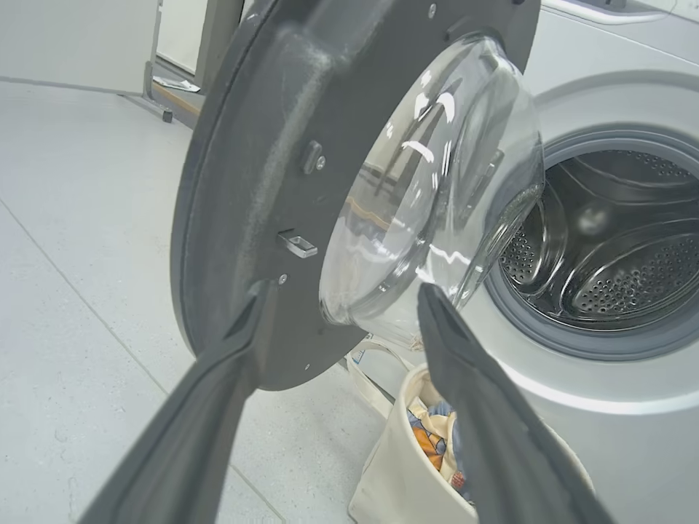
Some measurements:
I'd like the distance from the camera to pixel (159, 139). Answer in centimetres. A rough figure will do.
Close to 159 cm.
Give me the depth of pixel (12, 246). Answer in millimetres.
Its depth is about 777 mm.
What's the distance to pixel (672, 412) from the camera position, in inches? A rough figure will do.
Estimated at 19 in.
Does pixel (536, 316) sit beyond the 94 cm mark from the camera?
Nope
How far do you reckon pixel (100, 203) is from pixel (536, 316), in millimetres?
Looks like 1162 mm.
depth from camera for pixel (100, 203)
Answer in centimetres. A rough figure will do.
It's 103 cm away.
